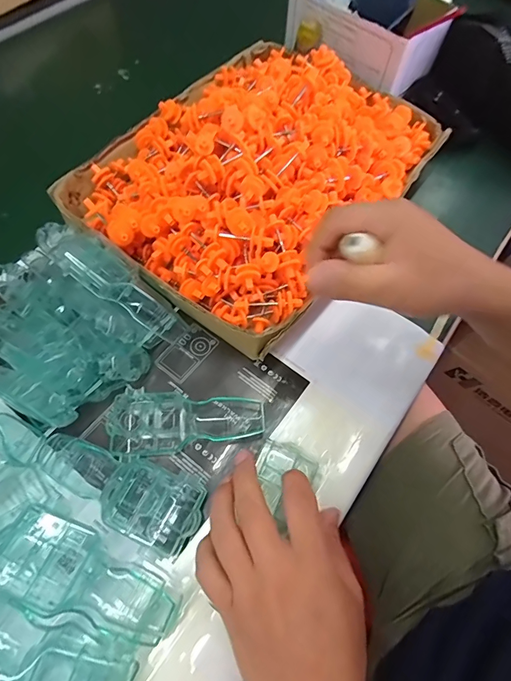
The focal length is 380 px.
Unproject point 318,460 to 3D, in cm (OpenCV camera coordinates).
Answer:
(5.3, 10.0, 31.6)

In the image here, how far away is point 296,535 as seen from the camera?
9.60 inches

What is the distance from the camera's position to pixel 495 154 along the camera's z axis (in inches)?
18.88

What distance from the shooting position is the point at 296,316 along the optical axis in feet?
1.07

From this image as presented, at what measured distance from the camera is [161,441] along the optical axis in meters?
0.32

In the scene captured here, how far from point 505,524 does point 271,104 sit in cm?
50.0

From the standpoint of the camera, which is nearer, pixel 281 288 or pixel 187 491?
pixel 187 491

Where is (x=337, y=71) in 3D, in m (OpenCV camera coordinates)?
(0.092, -0.303, 0.428)

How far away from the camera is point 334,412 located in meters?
0.35

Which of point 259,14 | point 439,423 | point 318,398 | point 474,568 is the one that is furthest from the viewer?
point 259,14

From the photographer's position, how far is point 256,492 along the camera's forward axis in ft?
0.88

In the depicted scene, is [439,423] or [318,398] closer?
[318,398]

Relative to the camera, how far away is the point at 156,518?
266 mm

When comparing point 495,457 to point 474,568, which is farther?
point 495,457

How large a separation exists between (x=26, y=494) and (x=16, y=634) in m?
0.09

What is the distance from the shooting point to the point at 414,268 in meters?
0.24

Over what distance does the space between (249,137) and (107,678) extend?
0.43m

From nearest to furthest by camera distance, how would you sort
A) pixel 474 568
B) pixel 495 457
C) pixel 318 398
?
pixel 318 398 → pixel 474 568 → pixel 495 457

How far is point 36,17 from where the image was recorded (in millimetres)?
725

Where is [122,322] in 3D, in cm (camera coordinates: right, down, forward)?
(-10.8, -1.5, 31.0)

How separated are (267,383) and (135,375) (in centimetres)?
11.6

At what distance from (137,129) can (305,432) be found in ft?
1.23

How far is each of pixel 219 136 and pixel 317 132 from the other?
9.6 centimetres
